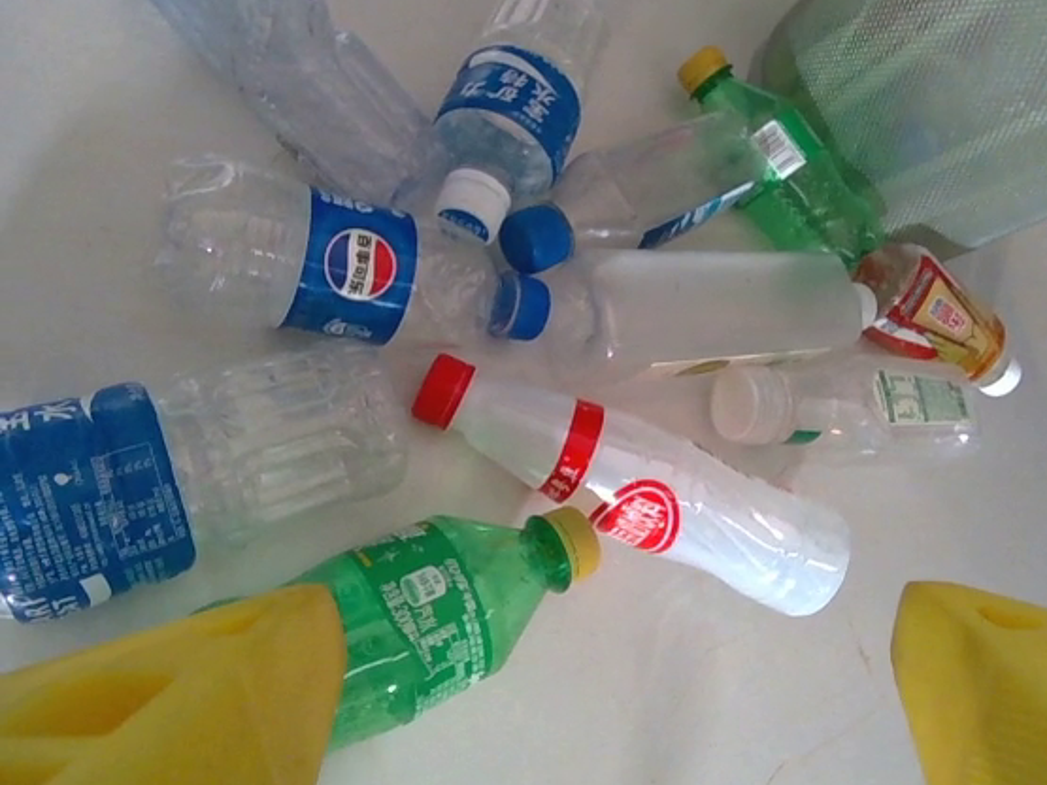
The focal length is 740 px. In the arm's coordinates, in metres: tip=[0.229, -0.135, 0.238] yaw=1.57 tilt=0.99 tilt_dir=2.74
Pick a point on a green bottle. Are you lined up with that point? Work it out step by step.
Green bottle: pixel (444, 623)
Where the gripper would land, going straight down: (306, 667)
Gap right in the image ≈ 0.031 m
Gap up in the image ≈ 0.012 m
Image right, in the arm's axes = (cos(yaw), sin(yaw)) = (cos(1.57), sin(1.57)) = (0.001, 1.000)
Image up, in the arm's axes = (-sin(yaw), cos(yaw)) = (-1.000, 0.001)
Move = gap right * image right + gap up * image up = 0.031 * (0.001, 1.000) + 0.012 * (-1.000, 0.001) = (-0.012, 0.031) m
Target = tip + move = (0.229, -0.135) + (-0.012, 0.031) = (0.217, -0.104) m
Distance to move = sqrt((-0.012)^2 + 0.031^2) = 0.033 m
Lined up (within 0.02 m)? 0.033 >= 0.02, so no
